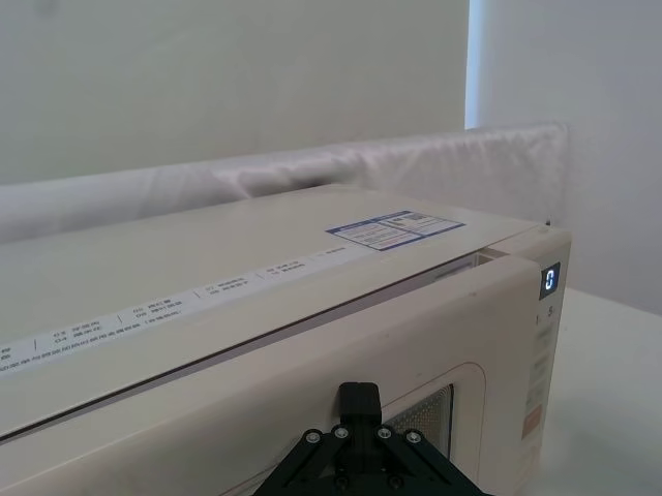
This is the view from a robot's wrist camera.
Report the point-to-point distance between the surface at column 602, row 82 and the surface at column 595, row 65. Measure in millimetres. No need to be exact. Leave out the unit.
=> 34
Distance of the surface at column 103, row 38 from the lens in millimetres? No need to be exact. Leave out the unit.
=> 447
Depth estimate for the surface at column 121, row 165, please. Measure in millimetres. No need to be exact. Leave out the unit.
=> 487
